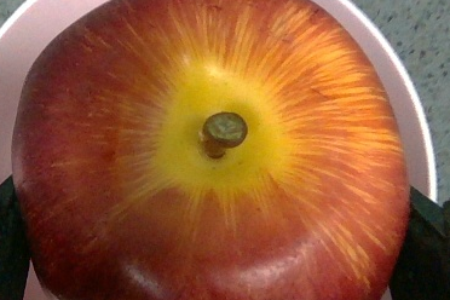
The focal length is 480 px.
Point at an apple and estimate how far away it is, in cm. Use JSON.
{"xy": [209, 171], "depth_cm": 7.6}
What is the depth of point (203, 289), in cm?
6.9
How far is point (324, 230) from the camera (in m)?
0.072
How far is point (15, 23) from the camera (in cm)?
12.5
